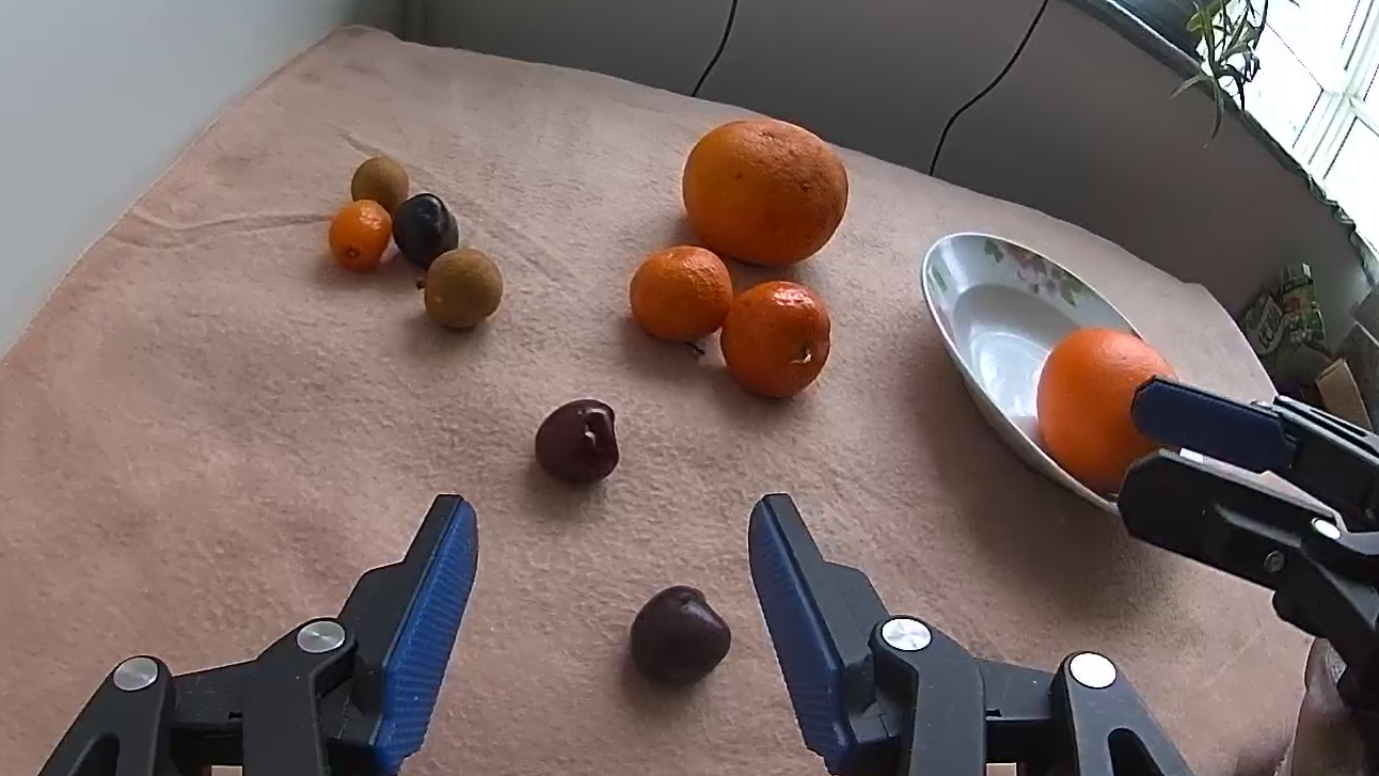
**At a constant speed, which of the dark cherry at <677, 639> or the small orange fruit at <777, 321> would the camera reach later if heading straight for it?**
The small orange fruit.

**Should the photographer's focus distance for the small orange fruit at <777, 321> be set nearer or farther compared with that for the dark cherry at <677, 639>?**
Farther.

